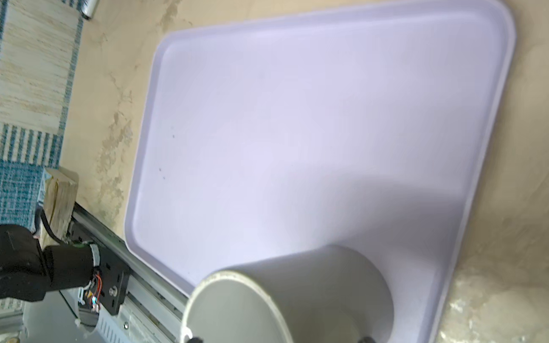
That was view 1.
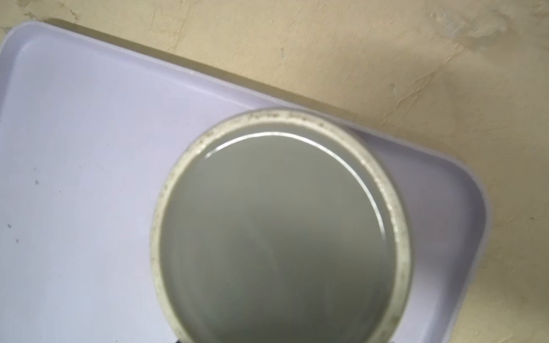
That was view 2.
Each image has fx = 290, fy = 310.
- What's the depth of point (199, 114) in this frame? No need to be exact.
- ~21 cm
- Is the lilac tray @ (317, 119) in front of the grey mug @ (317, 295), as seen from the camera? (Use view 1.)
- no
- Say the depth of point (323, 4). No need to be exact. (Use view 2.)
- ~20 cm
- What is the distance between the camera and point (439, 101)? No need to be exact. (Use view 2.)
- ~18 cm
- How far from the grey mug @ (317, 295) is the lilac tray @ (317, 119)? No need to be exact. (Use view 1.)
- ~15 cm
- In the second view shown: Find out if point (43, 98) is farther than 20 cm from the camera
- yes
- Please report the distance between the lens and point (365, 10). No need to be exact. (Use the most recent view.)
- ~19 cm
